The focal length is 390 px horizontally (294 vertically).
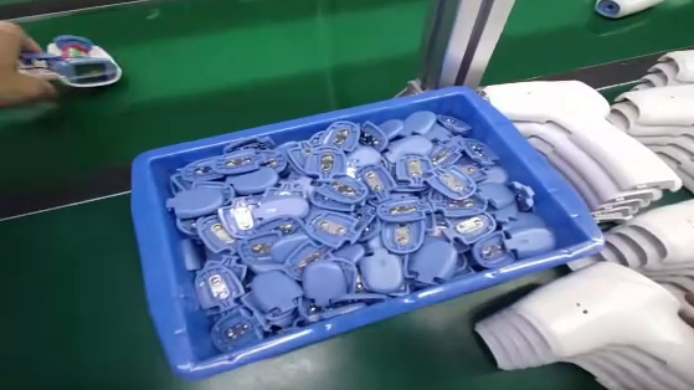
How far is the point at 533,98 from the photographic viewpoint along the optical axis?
0.282 m

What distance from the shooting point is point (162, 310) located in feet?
0.669

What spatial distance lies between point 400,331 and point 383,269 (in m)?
0.186

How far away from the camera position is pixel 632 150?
249 millimetres

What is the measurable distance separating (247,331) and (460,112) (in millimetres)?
248

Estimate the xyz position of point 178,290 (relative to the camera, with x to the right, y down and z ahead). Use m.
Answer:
(-0.088, 0.067, 0.211)

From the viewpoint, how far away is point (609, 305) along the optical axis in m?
0.194

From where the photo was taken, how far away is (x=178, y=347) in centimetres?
19.4

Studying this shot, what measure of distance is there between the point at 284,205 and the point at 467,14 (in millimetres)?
193

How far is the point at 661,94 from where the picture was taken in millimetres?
275

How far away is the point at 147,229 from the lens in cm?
22.7

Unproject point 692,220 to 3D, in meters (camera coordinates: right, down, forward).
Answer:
(0.207, 0.021, 0.217)

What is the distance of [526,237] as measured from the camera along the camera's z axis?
228mm

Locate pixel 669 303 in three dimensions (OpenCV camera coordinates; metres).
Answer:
(0.180, 0.081, 0.201)

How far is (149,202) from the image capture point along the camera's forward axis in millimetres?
238
